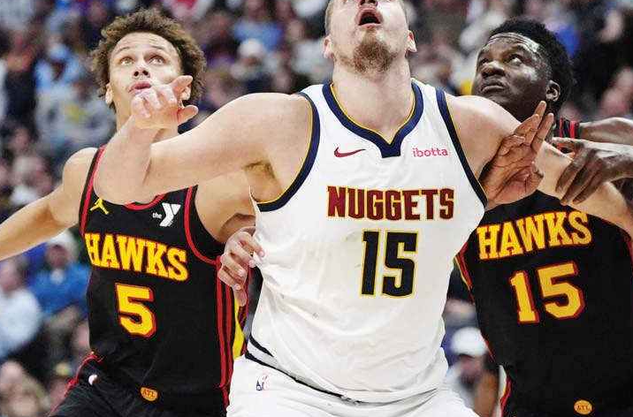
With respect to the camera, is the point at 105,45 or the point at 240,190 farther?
the point at 105,45

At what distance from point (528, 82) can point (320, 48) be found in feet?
34.8

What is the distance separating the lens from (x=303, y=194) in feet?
17.2

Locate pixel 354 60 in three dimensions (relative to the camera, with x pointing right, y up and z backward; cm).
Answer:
(14, 56, -540)

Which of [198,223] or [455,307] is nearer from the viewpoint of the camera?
[198,223]

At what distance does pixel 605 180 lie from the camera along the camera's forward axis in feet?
17.4

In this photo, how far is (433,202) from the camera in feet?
17.4

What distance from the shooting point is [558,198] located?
581cm

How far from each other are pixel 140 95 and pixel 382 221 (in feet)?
3.23

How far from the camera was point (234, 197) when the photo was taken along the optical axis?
6219mm

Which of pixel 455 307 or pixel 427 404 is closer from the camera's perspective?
pixel 427 404

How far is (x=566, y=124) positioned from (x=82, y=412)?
252 centimetres

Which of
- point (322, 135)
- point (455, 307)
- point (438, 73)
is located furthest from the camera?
point (438, 73)

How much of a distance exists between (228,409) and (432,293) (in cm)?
95

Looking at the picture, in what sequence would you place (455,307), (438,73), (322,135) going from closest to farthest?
(322,135) < (455,307) < (438,73)

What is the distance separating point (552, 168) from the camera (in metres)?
5.57

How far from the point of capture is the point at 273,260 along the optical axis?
17.8ft

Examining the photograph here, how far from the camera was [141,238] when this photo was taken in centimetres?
638

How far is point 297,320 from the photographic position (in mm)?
5396

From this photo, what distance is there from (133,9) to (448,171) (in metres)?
13.9

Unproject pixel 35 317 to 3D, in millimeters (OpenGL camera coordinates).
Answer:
(-2736, -1065, -14021)

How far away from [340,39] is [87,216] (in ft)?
5.64

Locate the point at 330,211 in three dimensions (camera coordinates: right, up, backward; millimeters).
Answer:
(50, -11, -5211)
